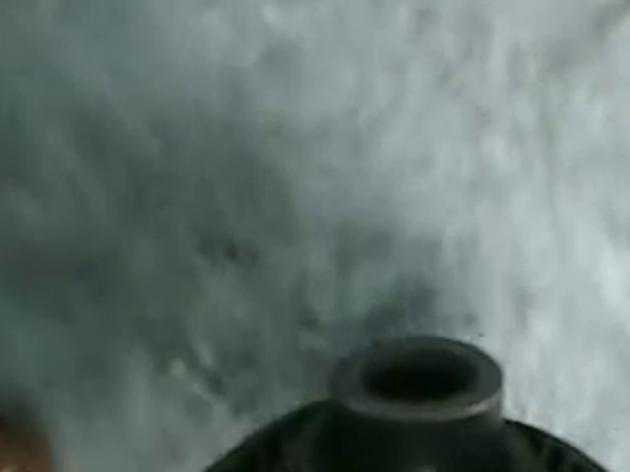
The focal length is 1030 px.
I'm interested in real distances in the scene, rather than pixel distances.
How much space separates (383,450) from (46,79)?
0.07 meters

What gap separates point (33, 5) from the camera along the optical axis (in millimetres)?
137

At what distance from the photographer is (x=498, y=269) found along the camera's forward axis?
0.428ft

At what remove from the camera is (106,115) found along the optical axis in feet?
0.45

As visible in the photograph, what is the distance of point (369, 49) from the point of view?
0.428 feet

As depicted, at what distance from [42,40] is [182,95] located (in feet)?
0.06

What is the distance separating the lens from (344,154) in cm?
13.2

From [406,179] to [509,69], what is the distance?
0.062ft

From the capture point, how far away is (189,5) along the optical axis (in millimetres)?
134

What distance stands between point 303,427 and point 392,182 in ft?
0.11

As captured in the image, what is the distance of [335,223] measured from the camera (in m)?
0.13

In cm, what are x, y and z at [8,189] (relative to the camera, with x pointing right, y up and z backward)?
(-3.9, 0.6, -13.9)

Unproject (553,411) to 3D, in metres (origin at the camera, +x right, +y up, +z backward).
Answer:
(0.031, -0.023, -0.131)

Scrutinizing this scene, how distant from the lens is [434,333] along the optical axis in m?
0.13

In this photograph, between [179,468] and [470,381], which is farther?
[179,468]

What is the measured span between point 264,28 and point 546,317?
0.05 m

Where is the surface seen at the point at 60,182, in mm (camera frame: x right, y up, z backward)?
(-32, 7, -138)

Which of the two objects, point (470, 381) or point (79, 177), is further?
point (79, 177)

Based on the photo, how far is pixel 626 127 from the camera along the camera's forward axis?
126 mm

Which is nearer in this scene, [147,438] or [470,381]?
[470,381]
